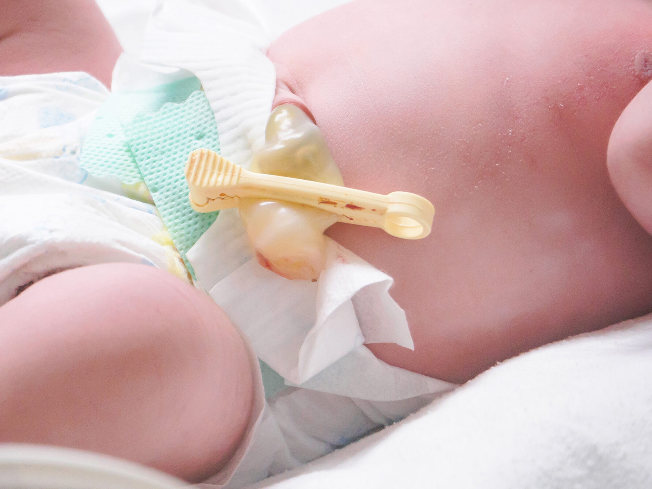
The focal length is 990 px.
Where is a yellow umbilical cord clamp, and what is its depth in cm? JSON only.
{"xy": [322, 196], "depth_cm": 21.1}
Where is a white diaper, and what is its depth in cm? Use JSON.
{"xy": [51, 219], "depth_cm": 21.2}
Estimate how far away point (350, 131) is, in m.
0.23
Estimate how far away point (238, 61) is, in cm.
24.2
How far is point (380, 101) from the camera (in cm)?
23.0
